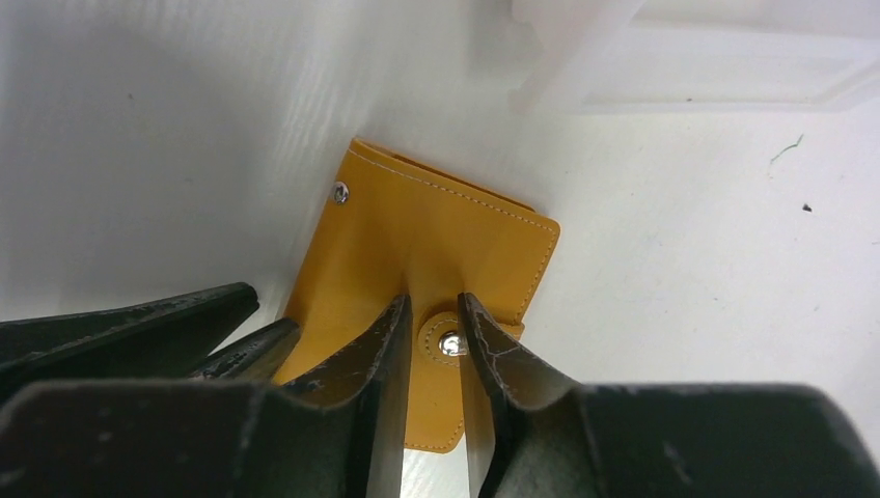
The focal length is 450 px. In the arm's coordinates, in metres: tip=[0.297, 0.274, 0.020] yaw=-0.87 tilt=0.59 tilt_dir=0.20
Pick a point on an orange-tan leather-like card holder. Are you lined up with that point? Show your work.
Orange-tan leather-like card holder: at (422, 236)
Going straight down, the gripper lands at: (431, 297)
Error right in the image ≈ -0.002 m
Error up in the image ≈ 0.023 m
Image right, in the arm's axes = (cos(yaw), sin(yaw)) = (cos(-0.87), sin(-0.87)) = (0.645, -0.764)
Image up, in the arm's axes = (-sin(yaw), cos(yaw)) = (0.764, 0.645)
Move = error right × image right + error up × image up = -0.002 × (0.645, -0.764) + 0.023 × (0.764, 0.645) = (0.016, 0.016) m
Goal = tip + move = (0.297, 0.274) + (0.016, 0.016) = (0.313, 0.290) m
Distance to move = √(0.016² + 0.016²) = 0.023 m
Lined up (within 0.02 m)? 0.023 ≥ 0.02, so no
